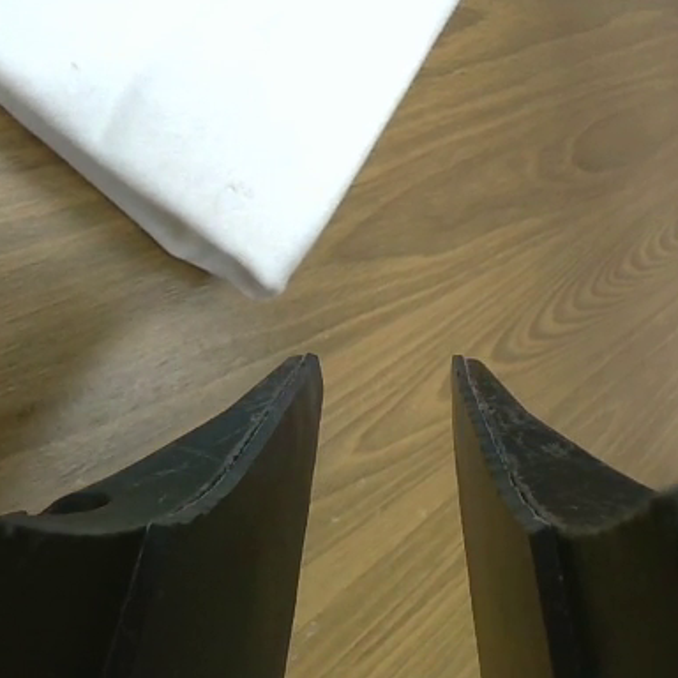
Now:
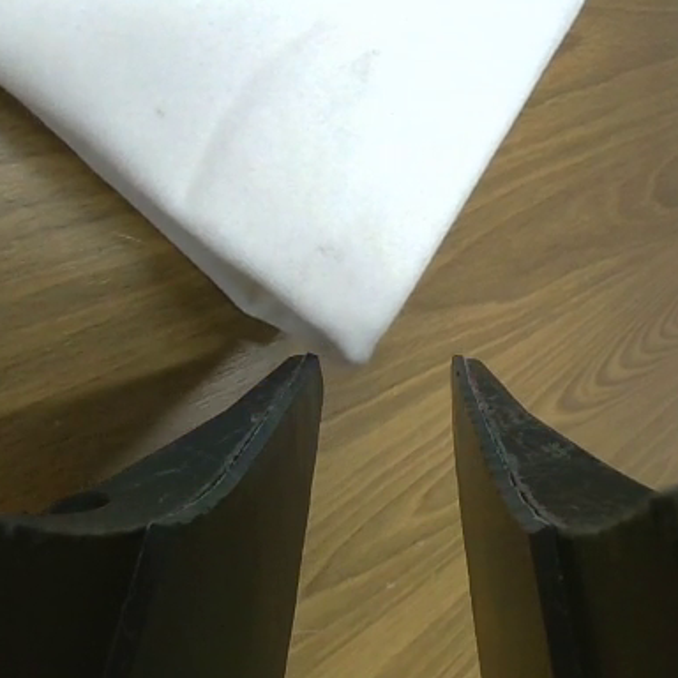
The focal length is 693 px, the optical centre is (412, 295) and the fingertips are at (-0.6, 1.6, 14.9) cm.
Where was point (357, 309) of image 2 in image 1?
[269, 239]
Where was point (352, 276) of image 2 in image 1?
[262, 211]
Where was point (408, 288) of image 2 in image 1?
[320, 225]
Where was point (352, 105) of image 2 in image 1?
[255, 62]
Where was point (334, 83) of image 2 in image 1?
[237, 44]
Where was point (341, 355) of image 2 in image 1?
[256, 281]
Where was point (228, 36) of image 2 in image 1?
[136, 3]
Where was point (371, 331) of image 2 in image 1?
[284, 260]
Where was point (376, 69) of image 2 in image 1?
[276, 32]
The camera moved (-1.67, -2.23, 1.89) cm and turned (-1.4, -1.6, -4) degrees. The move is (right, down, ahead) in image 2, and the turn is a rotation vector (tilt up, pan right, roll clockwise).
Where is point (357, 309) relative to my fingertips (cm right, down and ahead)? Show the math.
In image 1: (269, 239)
Lens distortion: small
With the camera's turn undone = (269, 239) rotated by (1.4, 1.6, 4) degrees = (294, 213)
Disparity in y = 213 − 309 = -96 px
Pixels from centre = 213 − 295 = -82 px
Depth = (focal length × move down − pixels from centre × move ahead) ÷ disparity = (693 × (-2.23) − (-82) × 1.89) ÷ (-96) = (-1545.39 − (-154.98)) ÷ (-96) = -1390.41 ÷ (-96) = 14.5 cm
Right of the camera = (x − centre x) × depth ÷ focal length = (357 − 412) × 14.5 ÷ 693 = -1.2 cm
Down from the camera = (y − centre y) × depth ÷ focal length = (309 − 295) × 14.5 ÷ 693 = 0.3 cm
From the fingertips = (right, down, depth) − fingertips = (-1.2, 0.3, 14.5) − (-0.6, 1.6, 14.9) = (-0.6, -1.3, -0.4) cm
Between the fingers? maybe
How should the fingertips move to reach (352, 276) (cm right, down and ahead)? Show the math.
In image 1: (262, 211)
Lens distortion: small
With the camera's turn undone = (262, 211) rotated by (1.4, 1.6, 4) degrees = (288, 185)
Disparity in y = 185 − 276 = -91 px
Pixels from centre = 185 − 295 = -110 px
Depth = (focal length × move down − pixels from centre × move ahead) ÷ disparity = (693 × (-2.23) − (-110) × 1.89) ÷ (-91) = (-1545.39 − (-207.9)) ÷ (-91) = -1337.49 ÷ (-91) = 14.7 cm
Right of the camera = (x − centre x) × depth ÷ focal length = (352 − 412) × 14.7 ÷ 693 = -1.3 cm
Down from the camera = (y − centre y) × depth ÷ focal length = (276 − 295) × 14.7 ÷ 693 = -0.4 cm
From the fingertips = (right, down, depth) − fingertips = (-1.3, -0.4, 14.7) − (-0.6, 1.6, 14.9) = (-0.7, -2.0, -0.2) cm
Between the fingers? maybe
